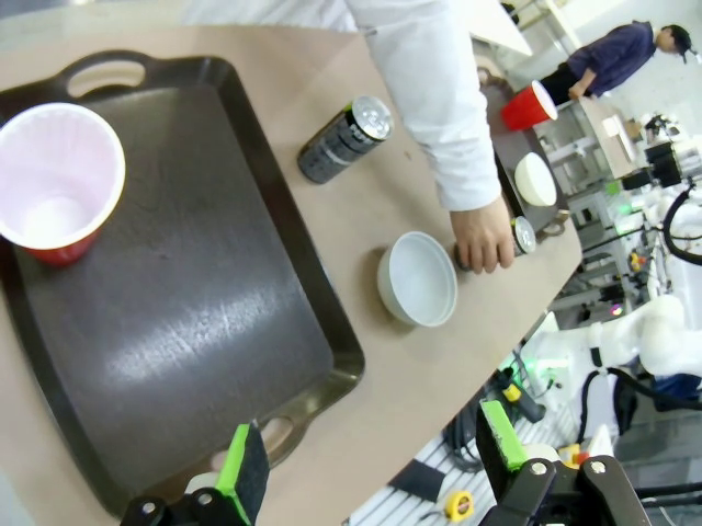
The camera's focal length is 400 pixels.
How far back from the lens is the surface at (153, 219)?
32.3 cm
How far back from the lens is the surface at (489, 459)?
10.3 cm
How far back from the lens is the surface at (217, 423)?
31.3 cm
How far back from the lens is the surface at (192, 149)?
36.2 cm
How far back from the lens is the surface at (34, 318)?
23.9 cm
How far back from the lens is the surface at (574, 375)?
84.3 cm
